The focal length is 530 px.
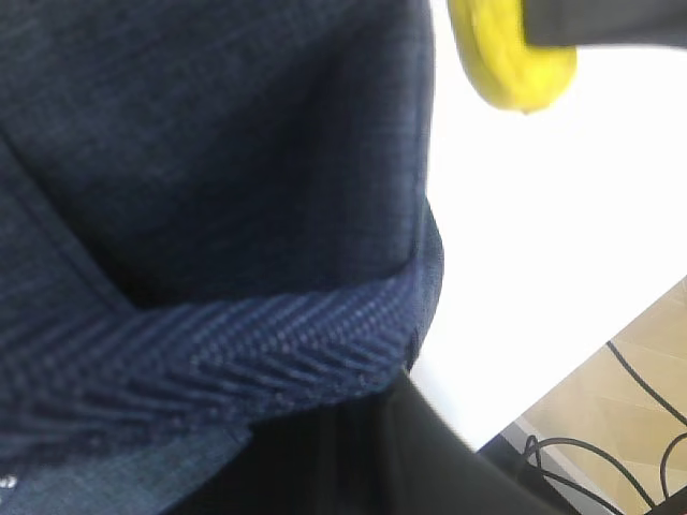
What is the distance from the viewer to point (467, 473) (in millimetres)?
70

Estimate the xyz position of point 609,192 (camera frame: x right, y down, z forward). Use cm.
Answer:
(19.2, -3.4, 38.4)

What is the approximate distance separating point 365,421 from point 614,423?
1380 mm

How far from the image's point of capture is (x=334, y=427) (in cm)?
8.2

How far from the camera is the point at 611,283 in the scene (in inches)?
15.07

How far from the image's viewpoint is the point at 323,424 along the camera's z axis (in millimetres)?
82

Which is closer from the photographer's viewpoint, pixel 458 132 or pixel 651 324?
pixel 458 132

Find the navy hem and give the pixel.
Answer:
[269, 334]

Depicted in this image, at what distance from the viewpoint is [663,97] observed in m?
0.404

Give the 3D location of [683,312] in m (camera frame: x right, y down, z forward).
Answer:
(0.903, 0.193, 1.417)

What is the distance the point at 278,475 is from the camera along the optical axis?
6.9 centimetres

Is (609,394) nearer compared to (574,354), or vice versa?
(574,354)

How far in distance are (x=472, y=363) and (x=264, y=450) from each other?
28.7 cm

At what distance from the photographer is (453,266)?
13.29 inches

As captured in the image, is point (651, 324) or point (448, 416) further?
point (651, 324)

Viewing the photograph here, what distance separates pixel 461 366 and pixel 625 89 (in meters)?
0.238

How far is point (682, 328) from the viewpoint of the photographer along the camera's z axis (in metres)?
1.416

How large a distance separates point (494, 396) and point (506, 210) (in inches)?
4.81
